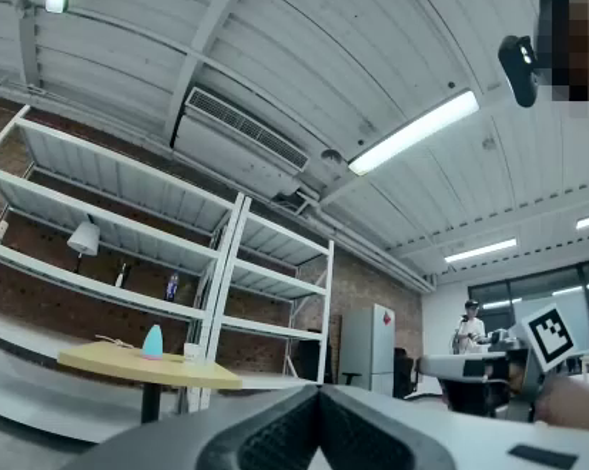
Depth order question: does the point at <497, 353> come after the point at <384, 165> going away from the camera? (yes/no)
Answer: no
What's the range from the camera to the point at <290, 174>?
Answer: 2.36m
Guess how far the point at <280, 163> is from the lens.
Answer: 2.28m
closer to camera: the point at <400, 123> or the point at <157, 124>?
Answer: the point at <400, 123>
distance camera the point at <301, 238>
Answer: 2.00m
